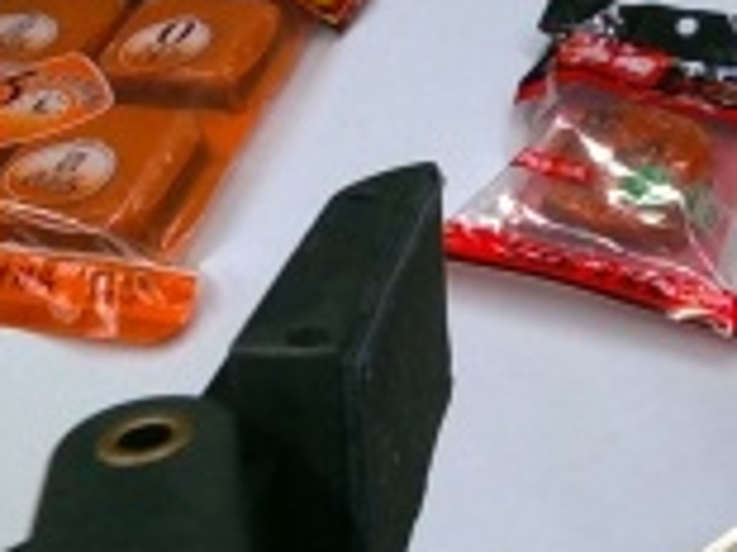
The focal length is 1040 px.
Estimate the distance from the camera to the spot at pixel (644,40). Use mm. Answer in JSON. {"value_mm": 396}
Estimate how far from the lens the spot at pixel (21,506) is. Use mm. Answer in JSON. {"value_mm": 318}
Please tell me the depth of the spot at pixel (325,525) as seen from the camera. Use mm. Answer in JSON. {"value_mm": 76}
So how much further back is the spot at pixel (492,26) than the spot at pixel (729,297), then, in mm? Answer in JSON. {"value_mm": 136}
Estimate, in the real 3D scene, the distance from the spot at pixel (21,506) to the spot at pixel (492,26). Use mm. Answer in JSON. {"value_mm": 253}
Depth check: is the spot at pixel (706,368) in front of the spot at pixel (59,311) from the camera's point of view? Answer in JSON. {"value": true}
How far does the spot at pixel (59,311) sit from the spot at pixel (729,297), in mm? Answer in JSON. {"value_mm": 211}
